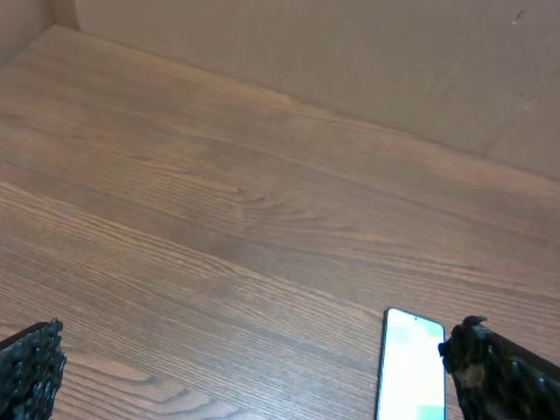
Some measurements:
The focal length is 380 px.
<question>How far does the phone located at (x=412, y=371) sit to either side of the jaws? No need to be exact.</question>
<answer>Right: 20 centimeters</answer>
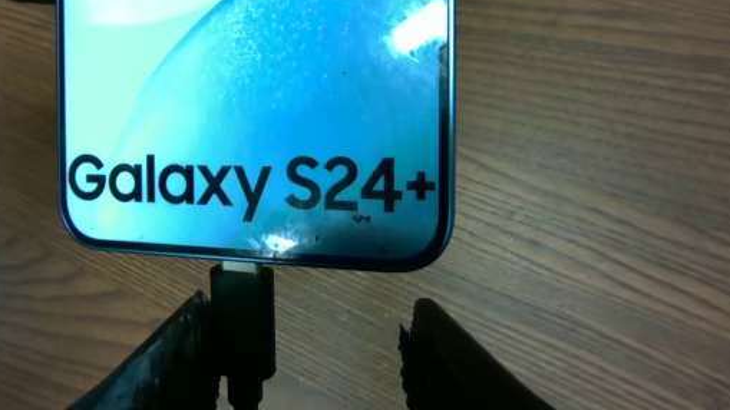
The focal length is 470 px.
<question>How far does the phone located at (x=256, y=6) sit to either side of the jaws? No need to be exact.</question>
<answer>Left: 1 centimeter</answer>
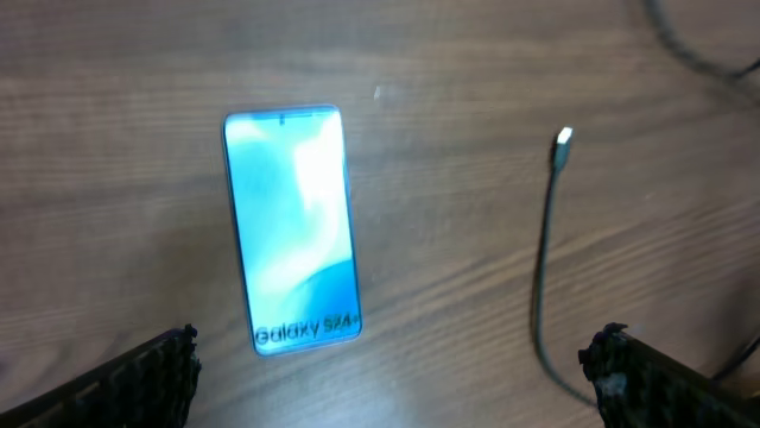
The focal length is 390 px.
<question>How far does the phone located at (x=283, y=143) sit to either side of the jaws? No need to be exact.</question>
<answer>Left: 6 centimeters</answer>
